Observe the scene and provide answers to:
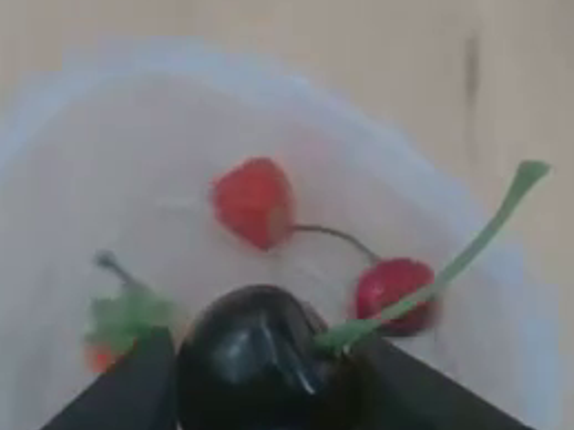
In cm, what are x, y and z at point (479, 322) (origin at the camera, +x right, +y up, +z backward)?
(5.9, -3.4, -23.3)

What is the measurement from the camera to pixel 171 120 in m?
0.24

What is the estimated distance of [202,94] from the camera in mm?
246

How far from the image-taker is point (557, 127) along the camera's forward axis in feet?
0.80

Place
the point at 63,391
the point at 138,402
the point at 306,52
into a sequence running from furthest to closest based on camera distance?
the point at 306,52 > the point at 63,391 > the point at 138,402

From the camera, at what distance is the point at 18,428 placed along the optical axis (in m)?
0.22

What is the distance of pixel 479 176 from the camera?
0.24m

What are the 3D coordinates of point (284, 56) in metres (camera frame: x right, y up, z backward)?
(-0.002, 0.053, -0.251)

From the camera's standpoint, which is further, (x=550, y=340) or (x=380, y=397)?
(x=550, y=340)

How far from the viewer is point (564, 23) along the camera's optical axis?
0.25 m

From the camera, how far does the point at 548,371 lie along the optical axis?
0.750ft

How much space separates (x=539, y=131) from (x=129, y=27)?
0.464 ft

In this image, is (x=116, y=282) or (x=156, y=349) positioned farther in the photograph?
(x=116, y=282)

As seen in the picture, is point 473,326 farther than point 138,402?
Yes

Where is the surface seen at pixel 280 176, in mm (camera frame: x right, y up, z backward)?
(-3, 11, -214)

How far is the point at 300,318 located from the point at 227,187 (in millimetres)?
112

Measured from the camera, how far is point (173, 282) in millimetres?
228

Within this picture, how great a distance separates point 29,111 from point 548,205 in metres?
0.17

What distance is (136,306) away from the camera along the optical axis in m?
0.23

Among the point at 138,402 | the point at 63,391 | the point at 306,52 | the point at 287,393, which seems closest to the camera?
the point at 138,402

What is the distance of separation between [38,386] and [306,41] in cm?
14.5

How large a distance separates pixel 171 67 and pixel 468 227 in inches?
4.38

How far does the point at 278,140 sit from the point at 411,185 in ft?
0.15
